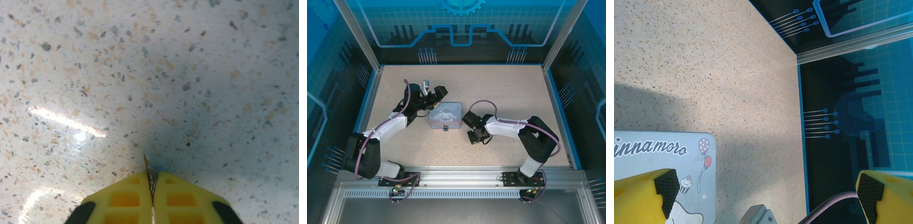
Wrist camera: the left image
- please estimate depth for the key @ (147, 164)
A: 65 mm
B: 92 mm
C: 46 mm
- B
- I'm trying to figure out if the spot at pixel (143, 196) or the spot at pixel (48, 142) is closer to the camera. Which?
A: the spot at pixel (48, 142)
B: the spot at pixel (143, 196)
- B
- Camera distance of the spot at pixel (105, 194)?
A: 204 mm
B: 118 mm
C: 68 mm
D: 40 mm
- C
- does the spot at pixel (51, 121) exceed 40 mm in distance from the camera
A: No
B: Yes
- B
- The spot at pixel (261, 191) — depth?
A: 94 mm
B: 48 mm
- A
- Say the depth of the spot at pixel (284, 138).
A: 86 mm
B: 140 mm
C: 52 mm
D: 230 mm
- A
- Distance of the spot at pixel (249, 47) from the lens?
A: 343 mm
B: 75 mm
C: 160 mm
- B
